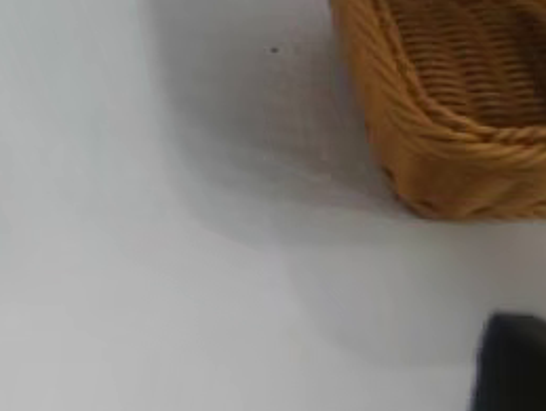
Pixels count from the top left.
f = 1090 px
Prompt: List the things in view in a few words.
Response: wicker basket, white surface, blurry black object

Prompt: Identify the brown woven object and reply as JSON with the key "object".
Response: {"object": "wicker basket"}

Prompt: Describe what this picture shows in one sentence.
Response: A brown wicker basket sits on a plain white surface at the upper right, with a blurry black object at the lower right edge.

Prompt: Which is the far one, the basket near x=382, y=76 or the surface at x=540, y=357?
Response: The basket near x=382, y=76.

